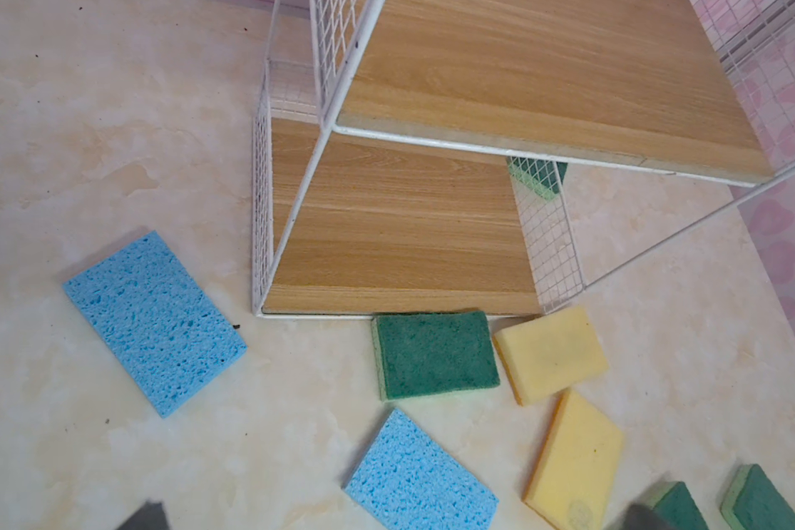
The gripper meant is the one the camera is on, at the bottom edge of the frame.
How far do I need to slide sideways to line up with the blue sponge seen at (158,322)?
Answer:
left by 179 millimeters
Does the end effector have to travel left to line up with the pale yellow sponge seen at (547,349)? Reply YES or NO.
Answer:
NO
What forward distance along the gripper's pointing direction separates the fingertips from the pale yellow sponge seen at (547,349)?
Answer:
331 millimeters
How deep is the blue sponge seen at (158,322) relative to the fingertips, in the gripper's pointing direction?
Answer:
244 millimeters
